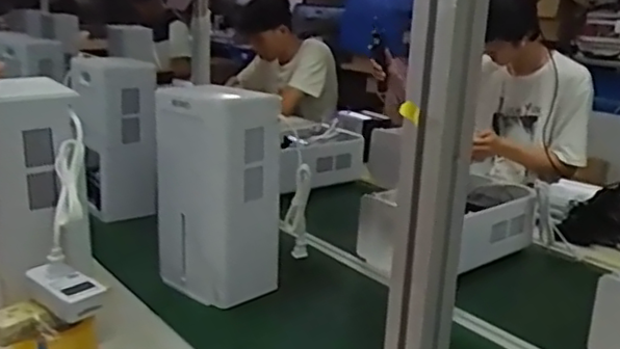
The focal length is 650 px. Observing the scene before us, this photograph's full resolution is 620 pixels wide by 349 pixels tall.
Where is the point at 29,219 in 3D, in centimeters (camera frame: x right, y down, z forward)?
(-43.8, 7.1, 102.2)

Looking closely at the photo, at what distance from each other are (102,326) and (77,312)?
11.9 centimetres

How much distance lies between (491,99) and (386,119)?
0.375 meters

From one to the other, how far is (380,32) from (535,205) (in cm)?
97.7

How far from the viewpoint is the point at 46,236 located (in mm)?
1033

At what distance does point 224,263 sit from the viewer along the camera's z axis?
1.158 metres

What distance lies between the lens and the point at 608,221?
61.11 inches

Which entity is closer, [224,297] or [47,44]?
[224,297]

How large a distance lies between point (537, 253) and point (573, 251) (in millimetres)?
80

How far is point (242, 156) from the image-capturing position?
1.107m

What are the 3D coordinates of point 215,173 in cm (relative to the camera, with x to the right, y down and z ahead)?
(-16.2, -0.1, 112.9)

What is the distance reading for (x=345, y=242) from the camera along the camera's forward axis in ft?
5.083

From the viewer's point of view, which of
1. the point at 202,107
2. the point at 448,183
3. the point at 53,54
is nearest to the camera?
the point at 448,183

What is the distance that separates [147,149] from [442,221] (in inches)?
45.11

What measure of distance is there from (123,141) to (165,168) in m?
0.416

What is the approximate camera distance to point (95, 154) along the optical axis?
4.977 ft

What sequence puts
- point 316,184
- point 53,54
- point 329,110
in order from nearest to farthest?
point 316,184 → point 53,54 → point 329,110

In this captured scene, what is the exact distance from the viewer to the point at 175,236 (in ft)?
3.848

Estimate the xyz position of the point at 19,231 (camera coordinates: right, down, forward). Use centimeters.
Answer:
(-45.8, 8.9, 103.2)

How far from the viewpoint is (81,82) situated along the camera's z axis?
157.3 cm

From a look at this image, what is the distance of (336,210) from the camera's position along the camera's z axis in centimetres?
163.1

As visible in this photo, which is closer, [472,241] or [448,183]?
[448,183]

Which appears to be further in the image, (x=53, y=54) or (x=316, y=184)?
(x=53, y=54)
